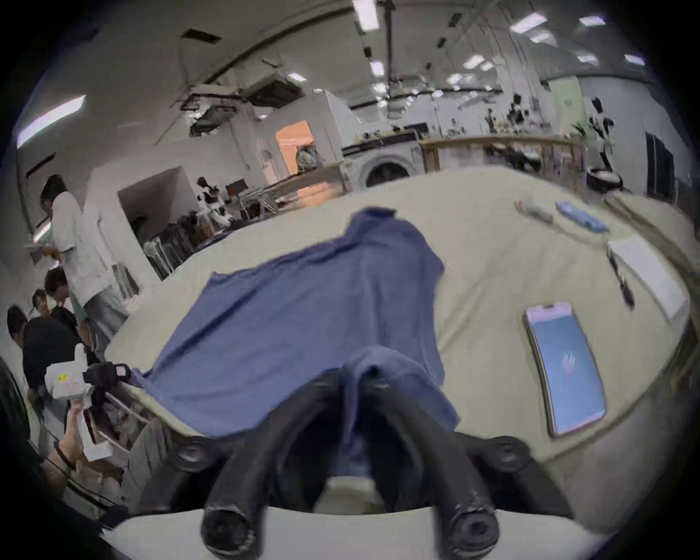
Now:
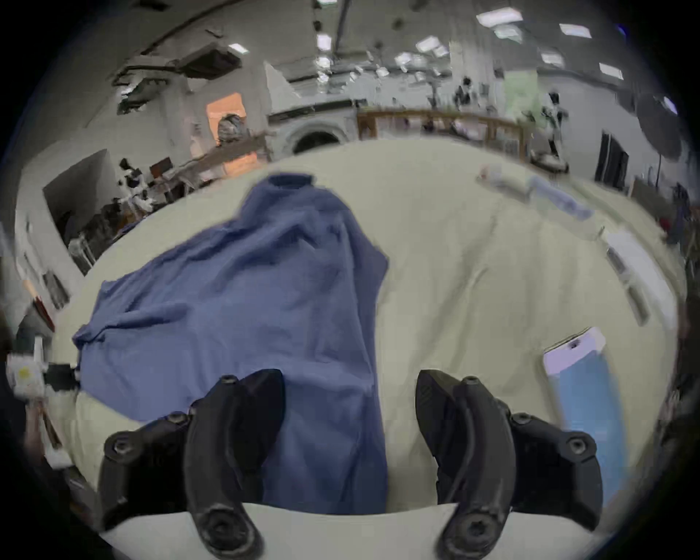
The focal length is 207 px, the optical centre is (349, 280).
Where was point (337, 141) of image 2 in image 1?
[406, 172]
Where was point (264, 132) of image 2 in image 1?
[339, 163]
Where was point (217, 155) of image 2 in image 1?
[295, 181]
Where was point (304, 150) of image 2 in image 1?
[377, 181]
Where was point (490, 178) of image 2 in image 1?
[524, 206]
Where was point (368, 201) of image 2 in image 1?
[434, 228]
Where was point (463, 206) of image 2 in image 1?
[498, 231]
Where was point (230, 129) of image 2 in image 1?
[308, 159]
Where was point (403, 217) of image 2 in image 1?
[456, 239]
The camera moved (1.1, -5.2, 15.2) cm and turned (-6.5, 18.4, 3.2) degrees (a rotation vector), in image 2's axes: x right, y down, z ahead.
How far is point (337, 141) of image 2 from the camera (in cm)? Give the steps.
Same point in image 1: (406, 172)
Lens distortion: too large to triangulate
Depth by eye: about 122.0 cm
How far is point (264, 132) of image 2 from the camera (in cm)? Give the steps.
Same point in image 1: (339, 163)
Lens distortion: too large to triangulate
Depth by eye: about 109.5 cm
